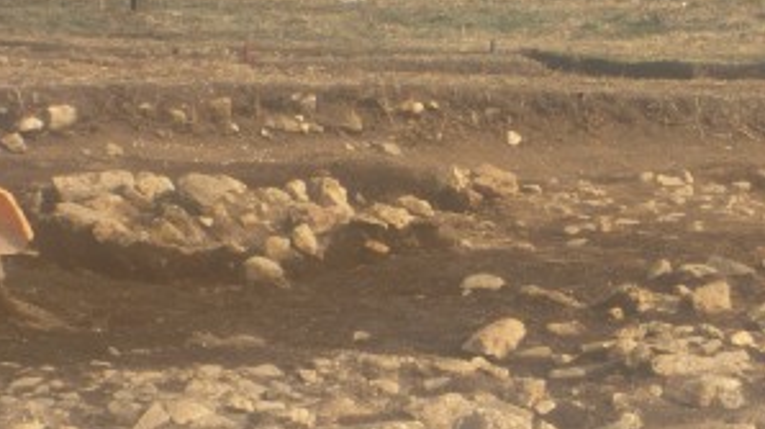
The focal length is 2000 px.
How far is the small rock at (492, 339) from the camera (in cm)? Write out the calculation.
Endpoints: (473, 357), (520, 319)
Physical size ≈ 16.8 cm
Size in pixels = √((520 - 473)² + (357 - 319)²) = 60 px
Distance = focal length × physical size / size in pixels = 2000 × 16.8 / 60 = 560.0 cm
